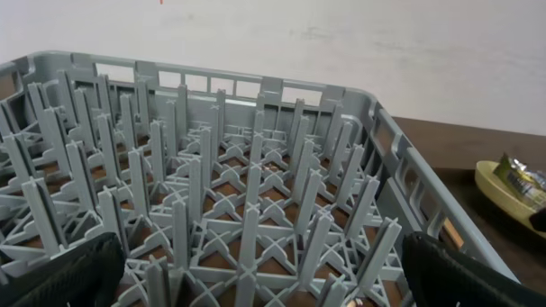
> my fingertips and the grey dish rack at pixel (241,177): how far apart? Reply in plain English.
The grey dish rack at pixel (241,177) lies roughly 28.1 cm from the fingertips.
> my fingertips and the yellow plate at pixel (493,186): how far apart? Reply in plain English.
The yellow plate at pixel (493,186) lies roughly 41.0 cm from the fingertips.
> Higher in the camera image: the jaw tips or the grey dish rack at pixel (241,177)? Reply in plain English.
The grey dish rack at pixel (241,177) is higher in the camera image.
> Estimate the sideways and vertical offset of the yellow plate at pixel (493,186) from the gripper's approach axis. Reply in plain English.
To center the yellow plate at pixel (493,186) on the tool axis, the gripper moves 30.1 cm right and 14.0 cm down.
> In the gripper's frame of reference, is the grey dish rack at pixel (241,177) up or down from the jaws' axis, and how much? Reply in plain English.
The TCP, moving up or down in the end effector's frame to center on the grey dish rack at pixel (241,177), needs to go 13.0 cm down.
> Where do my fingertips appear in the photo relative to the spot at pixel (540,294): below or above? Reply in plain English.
The fingertips appear above the spot at pixel (540,294) in the photo.
